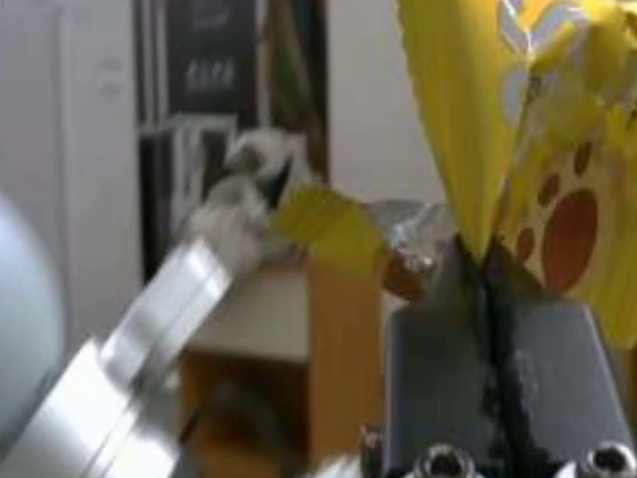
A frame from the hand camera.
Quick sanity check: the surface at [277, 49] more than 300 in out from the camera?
no
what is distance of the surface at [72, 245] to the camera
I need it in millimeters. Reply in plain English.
Looking through the camera, the surface at [72, 245] is about 2532 mm away.
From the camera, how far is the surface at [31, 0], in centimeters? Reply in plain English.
Relative to the camera, the surface at [31, 0] sits at a depth of 254.6 cm.
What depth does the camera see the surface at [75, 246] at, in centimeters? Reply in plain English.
The camera is separated from the surface at [75, 246] by 254.0 cm.
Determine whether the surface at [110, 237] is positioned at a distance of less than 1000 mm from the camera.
no
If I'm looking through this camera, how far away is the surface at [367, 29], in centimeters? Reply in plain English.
The surface at [367, 29] appears at a camera distance of 254.6 cm.
